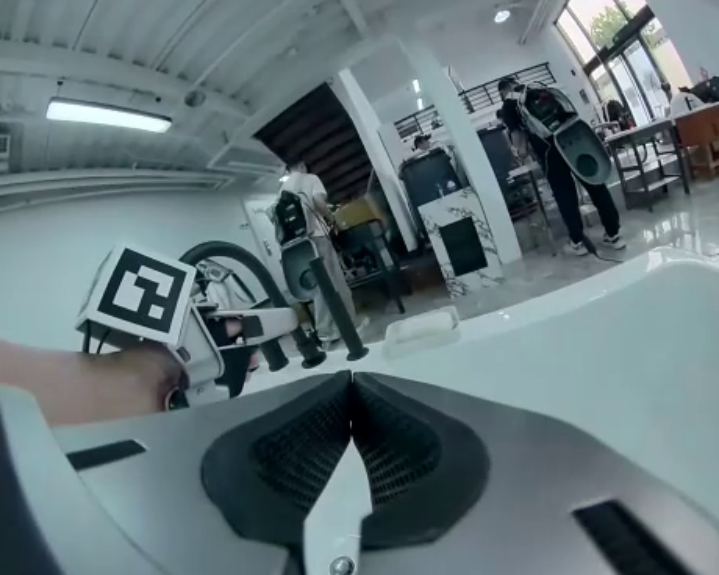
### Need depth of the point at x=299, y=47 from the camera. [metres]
Roughly 2.554 metres

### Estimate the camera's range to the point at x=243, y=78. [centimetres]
Roughly 273.6 centimetres

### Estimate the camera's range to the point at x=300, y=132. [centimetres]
Roughly 446.0 centimetres

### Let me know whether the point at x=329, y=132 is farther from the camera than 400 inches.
No

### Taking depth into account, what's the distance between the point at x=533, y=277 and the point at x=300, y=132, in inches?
Roughly 203.1 inches

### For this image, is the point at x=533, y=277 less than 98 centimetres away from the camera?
No

